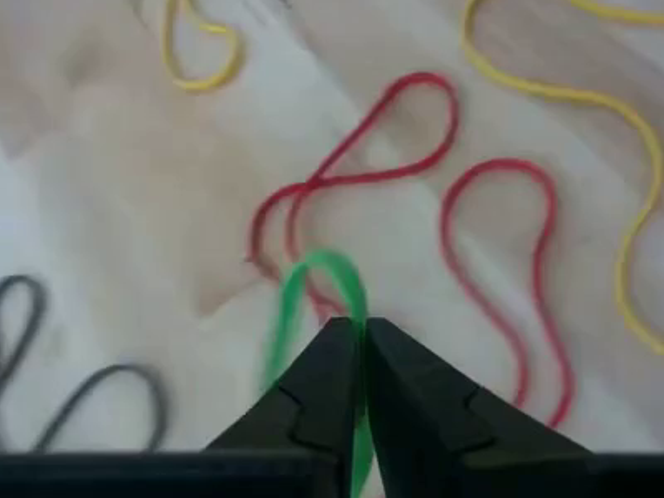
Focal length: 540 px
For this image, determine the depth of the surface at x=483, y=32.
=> Roughly 186mm
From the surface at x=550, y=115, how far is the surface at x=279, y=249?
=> Roughly 97mm
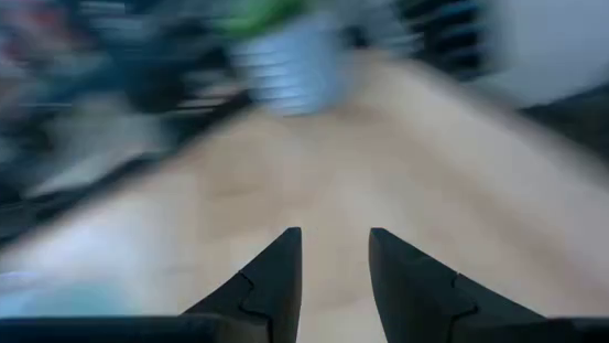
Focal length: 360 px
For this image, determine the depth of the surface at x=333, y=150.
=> Roughly 408mm
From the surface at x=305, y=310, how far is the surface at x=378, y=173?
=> Roughly 149mm
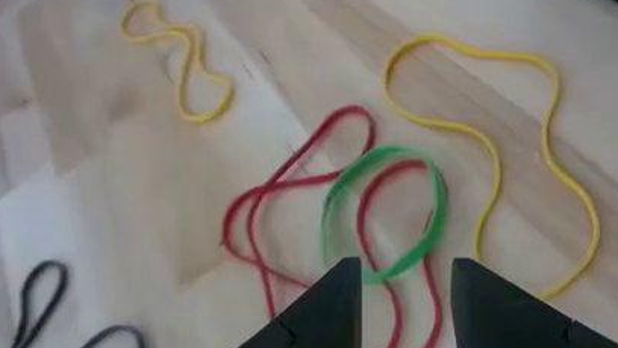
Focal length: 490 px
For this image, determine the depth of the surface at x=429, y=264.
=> Roughly 181mm
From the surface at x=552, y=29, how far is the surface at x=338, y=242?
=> Roughly 132mm
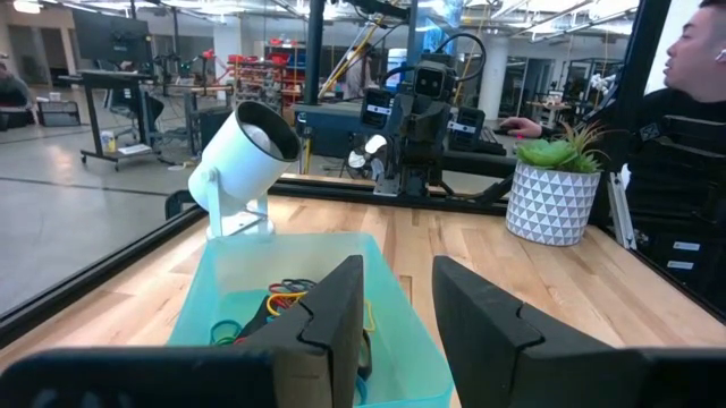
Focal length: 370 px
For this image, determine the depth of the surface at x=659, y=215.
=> Roughly 678mm
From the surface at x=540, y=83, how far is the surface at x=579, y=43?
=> Roughly 477mm
